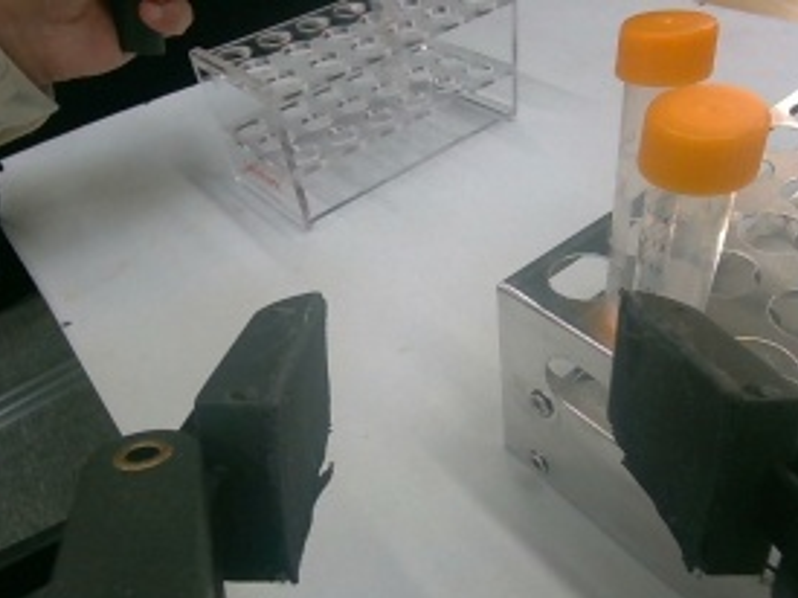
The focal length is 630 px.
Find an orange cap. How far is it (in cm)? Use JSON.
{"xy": [668, 39], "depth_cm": 13.3}
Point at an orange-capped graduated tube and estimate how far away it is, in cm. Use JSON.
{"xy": [706, 120], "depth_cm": 10.8}
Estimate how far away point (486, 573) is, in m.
0.187
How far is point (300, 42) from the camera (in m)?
0.323
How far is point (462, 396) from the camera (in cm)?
23.6
